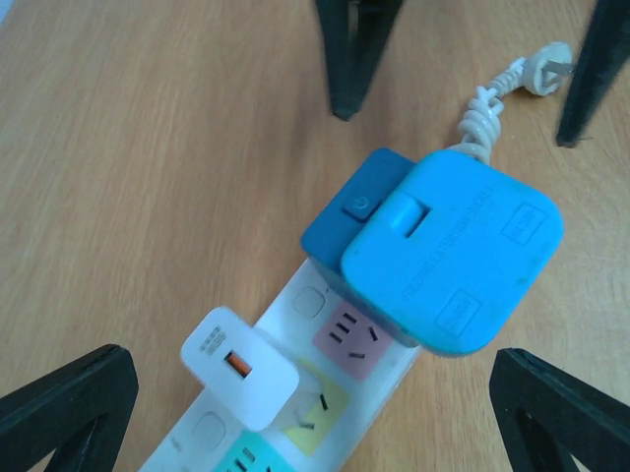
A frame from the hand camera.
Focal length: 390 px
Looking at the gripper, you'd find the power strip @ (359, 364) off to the right in this shot.
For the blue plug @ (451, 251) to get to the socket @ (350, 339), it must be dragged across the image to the left.
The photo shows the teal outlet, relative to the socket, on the left.
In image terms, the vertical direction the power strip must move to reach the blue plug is up.
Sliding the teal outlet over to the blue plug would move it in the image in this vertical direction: up.
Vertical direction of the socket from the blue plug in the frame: down
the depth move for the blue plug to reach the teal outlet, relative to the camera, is farther
